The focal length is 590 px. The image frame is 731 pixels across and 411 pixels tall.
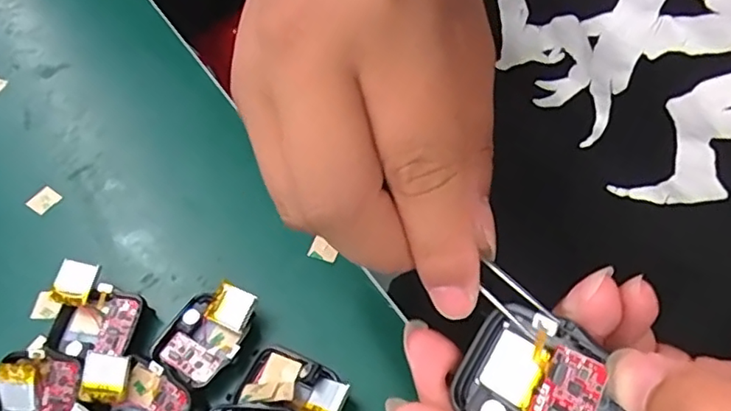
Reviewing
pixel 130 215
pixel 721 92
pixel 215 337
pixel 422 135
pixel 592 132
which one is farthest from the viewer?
pixel 130 215

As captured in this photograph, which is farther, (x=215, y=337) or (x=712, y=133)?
(x=215, y=337)

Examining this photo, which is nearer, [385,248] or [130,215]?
[385,248]

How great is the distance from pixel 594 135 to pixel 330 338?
6.10 inches

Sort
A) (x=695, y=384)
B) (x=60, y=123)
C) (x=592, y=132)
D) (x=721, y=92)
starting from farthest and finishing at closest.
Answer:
(x=60, y=123)
(x=592, y=132)
(x=721, y=92)
(x=695, y=384)

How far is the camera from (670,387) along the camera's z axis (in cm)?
13.0

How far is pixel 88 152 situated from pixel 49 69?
8.9cm

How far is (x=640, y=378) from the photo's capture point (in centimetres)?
13.9

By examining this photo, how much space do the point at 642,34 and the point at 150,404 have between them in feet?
0.80

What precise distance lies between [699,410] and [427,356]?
7.4 cm

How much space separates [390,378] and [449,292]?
125mm

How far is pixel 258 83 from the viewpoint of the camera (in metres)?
0.16

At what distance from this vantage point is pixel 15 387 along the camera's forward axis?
0.27m

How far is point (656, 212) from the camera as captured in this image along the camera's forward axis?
0.22 metres

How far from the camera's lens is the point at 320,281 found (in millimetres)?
307

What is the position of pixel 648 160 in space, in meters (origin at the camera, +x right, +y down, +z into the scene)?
(0.103, -0.016, 0.215)

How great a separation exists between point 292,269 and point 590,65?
0.18m

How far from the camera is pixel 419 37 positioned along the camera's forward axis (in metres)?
0.14

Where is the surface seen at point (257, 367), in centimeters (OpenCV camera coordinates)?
(-5.0, 7.5, 27.3)

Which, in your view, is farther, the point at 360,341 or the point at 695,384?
the point at 360,341

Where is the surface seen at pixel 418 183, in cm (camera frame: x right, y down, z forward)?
(1.4, -0.6, 15.3)

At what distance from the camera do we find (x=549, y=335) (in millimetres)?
158

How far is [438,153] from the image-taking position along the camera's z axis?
0.15 m
